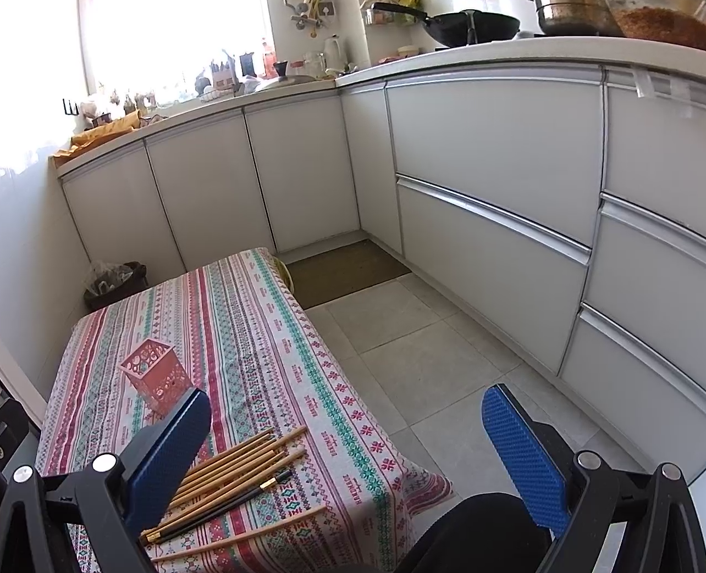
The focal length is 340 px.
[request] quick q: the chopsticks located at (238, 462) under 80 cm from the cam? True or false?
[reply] True
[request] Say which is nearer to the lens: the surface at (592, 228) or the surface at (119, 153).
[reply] Going with the surface at (592, 228).
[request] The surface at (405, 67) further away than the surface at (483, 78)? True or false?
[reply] True
